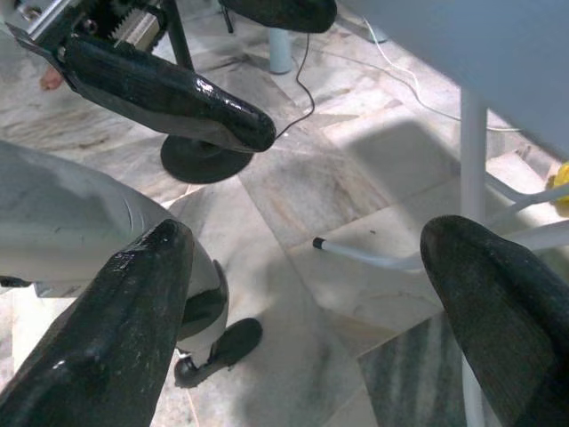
Compared with the spot at x=277, y=363, is the spot at x=143, y=166 farther from the camera?
Yes.
Compared with the spot at x=539, y=157, is the spot at x=551, y=195 farther from the camera?
No.
Compared with the spot at x=276, y=202, is the spot at x=462, y=219 farther from the camera?
No.
Find the real distance, not the image one, between the marble floor @ x=294, y=205 and the spot at x=143, y=166. A rough figure will do.
Approximately 48 cm.
The marble floor @ x=294, y=205 is how far from the camera? A rough figure will do.
Approximately 97 cm.
What is the distance between the spot at x=551, y=195 and the spot at x=513, y=170, measured point to point? A rough figure will do.
Approximately 27 cm.
